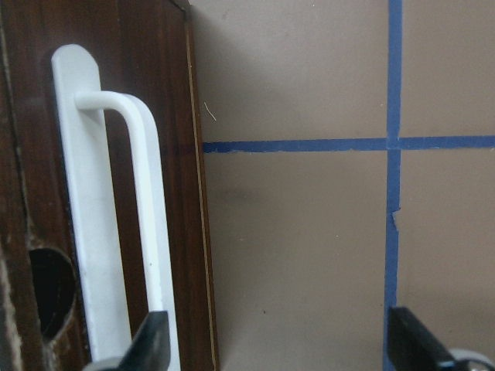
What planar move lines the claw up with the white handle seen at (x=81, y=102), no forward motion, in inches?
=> 3.4 inches to the left and 3.8 inches up, then it's aligned.
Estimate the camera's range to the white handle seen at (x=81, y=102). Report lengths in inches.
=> I'd estimate 6.2 inches.
